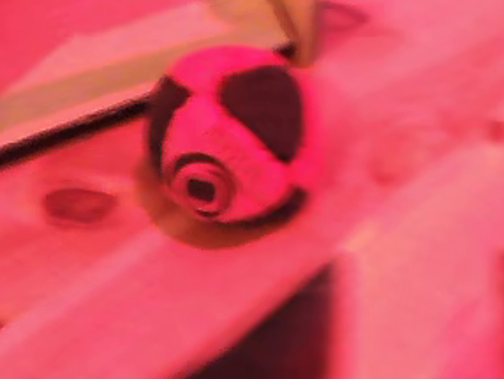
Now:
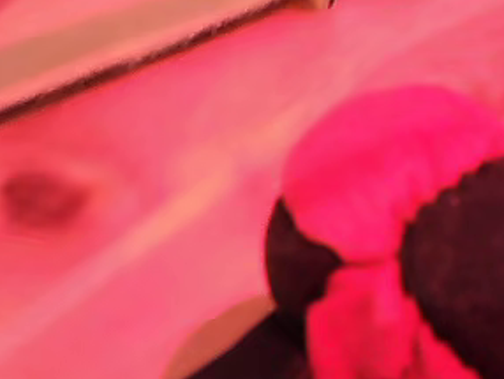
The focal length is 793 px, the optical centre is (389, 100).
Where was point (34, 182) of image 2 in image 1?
[71, 194]
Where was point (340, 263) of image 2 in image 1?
moved
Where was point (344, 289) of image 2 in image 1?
moved
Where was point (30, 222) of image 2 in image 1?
[67, 225]
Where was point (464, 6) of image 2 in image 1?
[424, 57]
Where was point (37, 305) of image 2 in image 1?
[75, 282]
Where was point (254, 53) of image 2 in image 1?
hidden
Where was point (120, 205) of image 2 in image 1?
[146, 205]
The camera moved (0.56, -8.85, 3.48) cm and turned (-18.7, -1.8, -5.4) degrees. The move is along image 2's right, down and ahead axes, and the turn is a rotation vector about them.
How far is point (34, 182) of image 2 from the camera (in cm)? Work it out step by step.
Same point in image 1: (71, 194)
Lens distortion: small
Corrected for the turn = (71, 194) rotated by (18.7, 1.8, 5.4) degrees = (98, -97)
Shift in y = -97 - 182 = -279 px
Pixels from centre = -97 - 100 = -197 px
Depth = (focal length * move down - pixels from centre * move ahead) / shift = (793 * (-8.85) - (-197) * 3.48) / (-279) = (-7018.05 - (-685.56)) / (-279) = -6332.49 / (-279) = 22.7 cm
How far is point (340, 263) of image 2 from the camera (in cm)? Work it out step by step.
Same point in image 1: it moved, so can't triangulate
Depth by eye: about 8.6 cm
